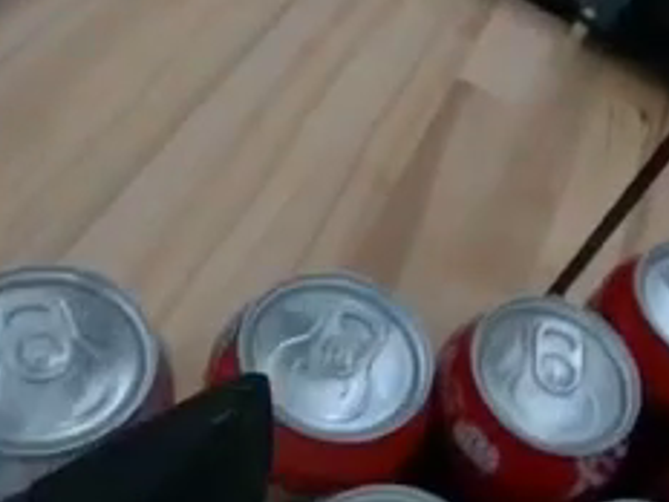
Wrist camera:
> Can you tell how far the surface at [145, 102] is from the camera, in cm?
52.9
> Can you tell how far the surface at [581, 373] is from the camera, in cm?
27.3
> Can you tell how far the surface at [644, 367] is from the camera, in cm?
29.1
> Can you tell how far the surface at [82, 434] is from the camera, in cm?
22.8
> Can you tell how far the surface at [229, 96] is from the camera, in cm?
54.8
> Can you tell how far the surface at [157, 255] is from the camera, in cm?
47.0
